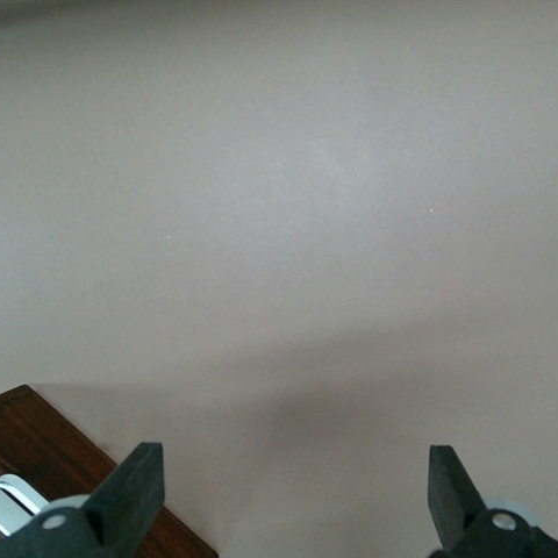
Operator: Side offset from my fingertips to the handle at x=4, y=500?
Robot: 0.301m to the left
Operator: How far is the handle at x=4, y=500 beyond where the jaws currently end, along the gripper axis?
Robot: roughly 0.246m
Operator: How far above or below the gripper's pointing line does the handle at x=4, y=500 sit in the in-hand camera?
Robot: 0.200m down
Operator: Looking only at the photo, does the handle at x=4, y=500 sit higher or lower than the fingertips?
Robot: lower
